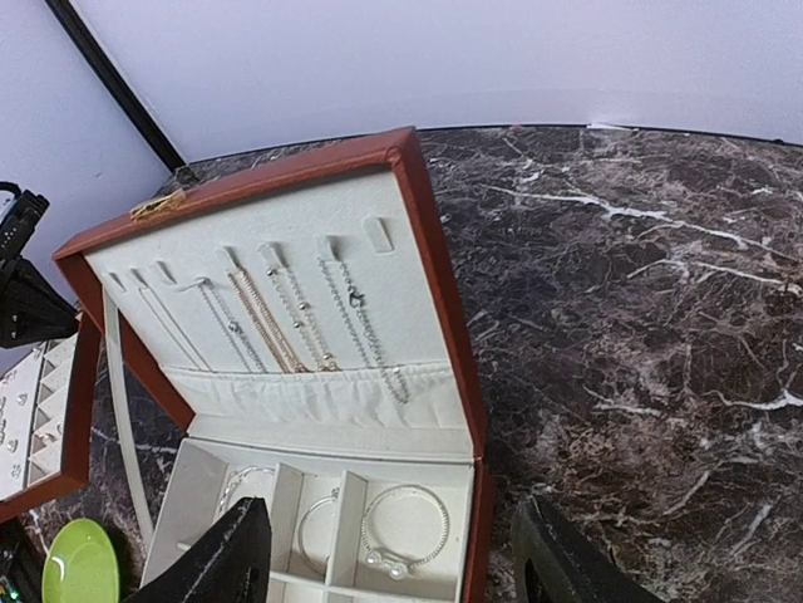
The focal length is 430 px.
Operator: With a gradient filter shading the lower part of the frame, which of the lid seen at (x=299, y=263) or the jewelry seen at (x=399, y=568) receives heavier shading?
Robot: the jewelry
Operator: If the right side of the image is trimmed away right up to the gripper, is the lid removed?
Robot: no
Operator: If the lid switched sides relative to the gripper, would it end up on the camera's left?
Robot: no
